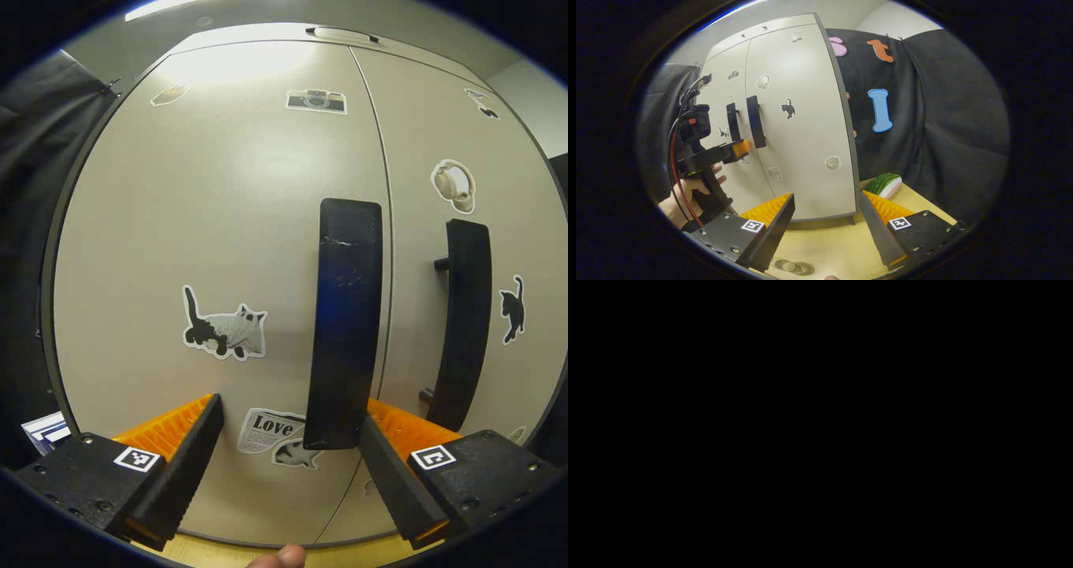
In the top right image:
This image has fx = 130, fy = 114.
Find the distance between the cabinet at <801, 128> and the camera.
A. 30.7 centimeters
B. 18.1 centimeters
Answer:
A
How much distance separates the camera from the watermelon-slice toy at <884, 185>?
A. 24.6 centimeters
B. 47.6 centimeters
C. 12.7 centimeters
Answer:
B
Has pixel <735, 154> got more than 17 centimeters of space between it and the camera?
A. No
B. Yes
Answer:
B
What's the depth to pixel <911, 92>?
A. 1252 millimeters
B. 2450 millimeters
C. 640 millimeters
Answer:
C
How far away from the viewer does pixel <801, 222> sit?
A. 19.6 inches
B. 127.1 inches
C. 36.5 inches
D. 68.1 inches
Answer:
A
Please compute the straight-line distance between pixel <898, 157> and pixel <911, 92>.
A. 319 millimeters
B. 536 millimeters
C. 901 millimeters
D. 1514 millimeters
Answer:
B
